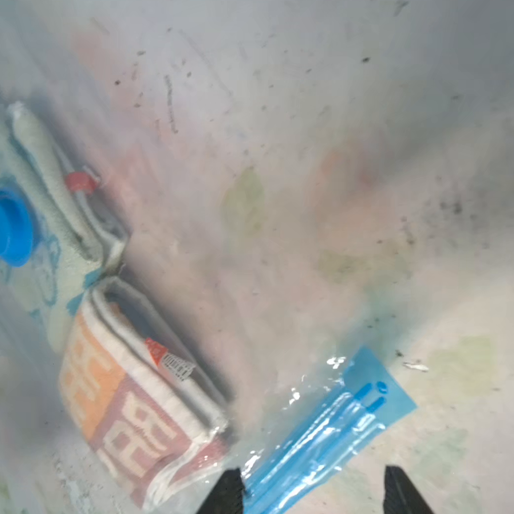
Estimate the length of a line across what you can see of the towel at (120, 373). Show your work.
True span ~ 14.9 cm
Edge pixels: (77, 314), (200, 480)
Apparent span = sqrt((200 - 77)**2 + (480 - 314)**2) = 207 px
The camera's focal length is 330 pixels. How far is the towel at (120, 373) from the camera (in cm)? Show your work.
Depth = focal length * true span / apparent span = 330 * 14.9 / 207 = 23.8 cm
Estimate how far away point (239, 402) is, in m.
0.234
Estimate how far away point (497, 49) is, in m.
0.123
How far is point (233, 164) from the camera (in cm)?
18.7
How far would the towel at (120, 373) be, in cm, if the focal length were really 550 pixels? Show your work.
Depth = focal length * true span / apparent span = 550 * 14.9 / 207 = 39.6 cm
